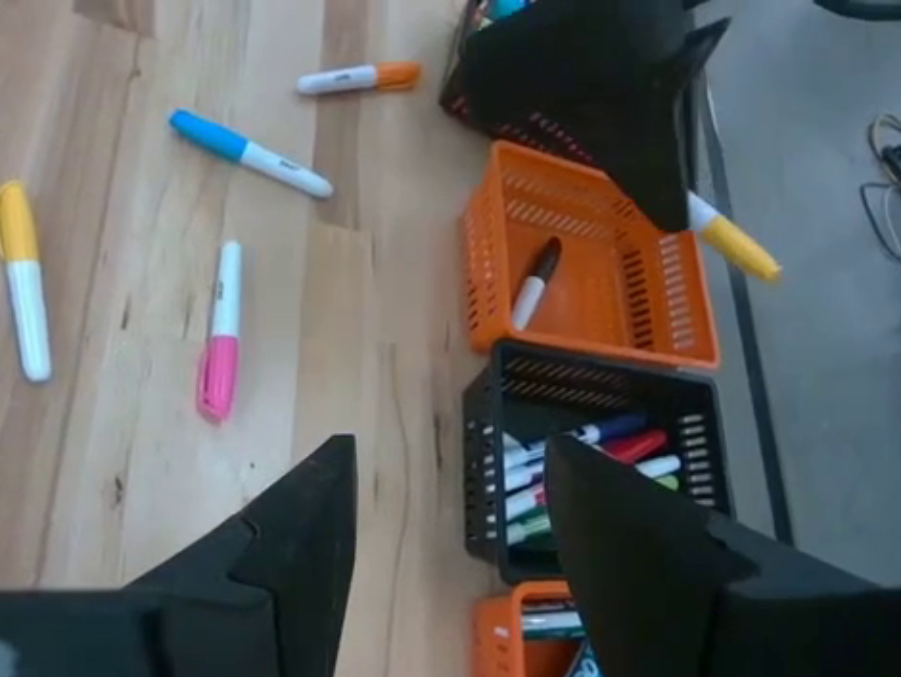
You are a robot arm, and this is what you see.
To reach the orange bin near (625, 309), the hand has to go right.
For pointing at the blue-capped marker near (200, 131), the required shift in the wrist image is up.
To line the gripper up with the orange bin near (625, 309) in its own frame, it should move 146 mm right and 66 mm down.
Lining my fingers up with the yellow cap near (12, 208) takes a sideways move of 172 mm left.
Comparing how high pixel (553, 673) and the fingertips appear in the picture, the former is lower.
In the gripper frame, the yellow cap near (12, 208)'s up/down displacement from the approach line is 19 mm up.
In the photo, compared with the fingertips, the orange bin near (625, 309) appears higher.
